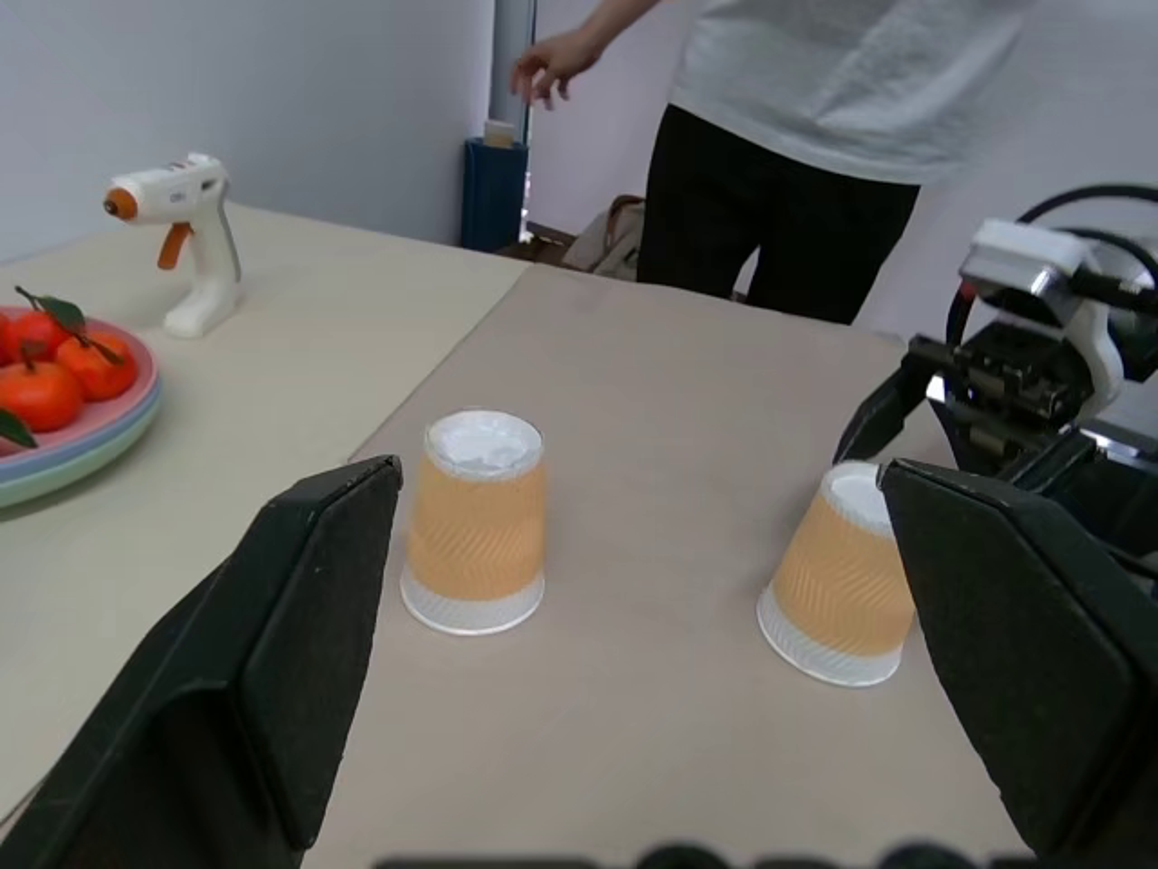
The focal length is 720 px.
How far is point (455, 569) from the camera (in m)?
0.321
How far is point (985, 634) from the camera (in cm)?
7.9
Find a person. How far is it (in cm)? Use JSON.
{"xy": [815, 127], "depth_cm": 80.2}
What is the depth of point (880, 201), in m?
0.831
